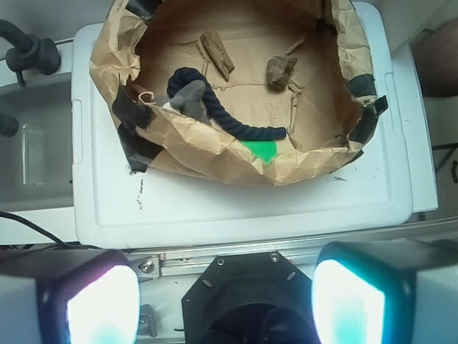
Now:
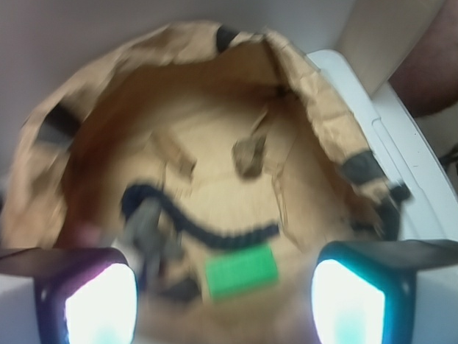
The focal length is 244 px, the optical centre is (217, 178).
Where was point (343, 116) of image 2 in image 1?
[362, 47]
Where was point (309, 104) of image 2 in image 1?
[340, 33]
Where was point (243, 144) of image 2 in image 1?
[277, 61]
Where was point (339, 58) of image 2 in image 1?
[376, 13]
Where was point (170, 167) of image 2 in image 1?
[212, 66]
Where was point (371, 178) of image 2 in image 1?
[366, 94]
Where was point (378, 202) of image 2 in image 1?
[364, 105]
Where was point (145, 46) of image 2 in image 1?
out of view
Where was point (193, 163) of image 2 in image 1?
[232, 67]
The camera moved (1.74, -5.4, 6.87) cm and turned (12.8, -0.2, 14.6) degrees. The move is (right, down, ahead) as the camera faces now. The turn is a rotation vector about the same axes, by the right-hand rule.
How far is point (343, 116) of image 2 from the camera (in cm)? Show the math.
In image 1: (362, 47)
Lens distortion: too large to triangulate
Depth by eye ≈ 14.9 cm
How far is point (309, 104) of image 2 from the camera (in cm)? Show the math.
In image 1: (340, 33)
Lens distortion: too large to triangulate
Depth by eye ≈ 15.6 cm
